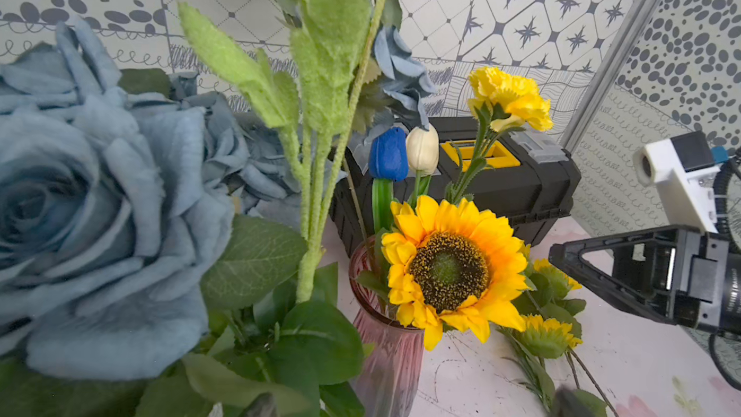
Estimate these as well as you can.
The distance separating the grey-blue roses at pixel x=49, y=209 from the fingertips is 0.111 m.
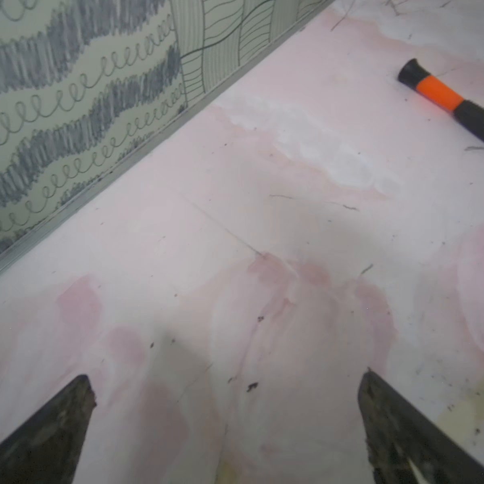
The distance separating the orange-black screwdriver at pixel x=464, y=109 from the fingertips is 0.235 m.
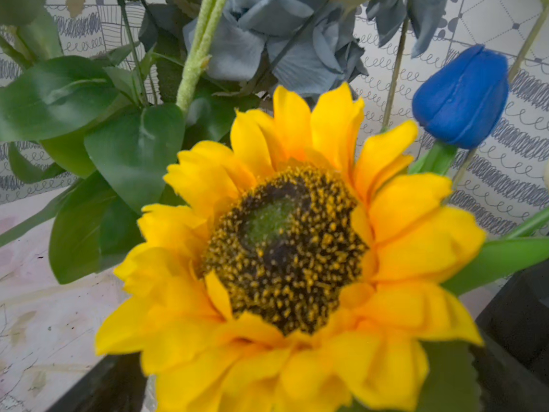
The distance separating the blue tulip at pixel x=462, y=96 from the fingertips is 0.112 m.
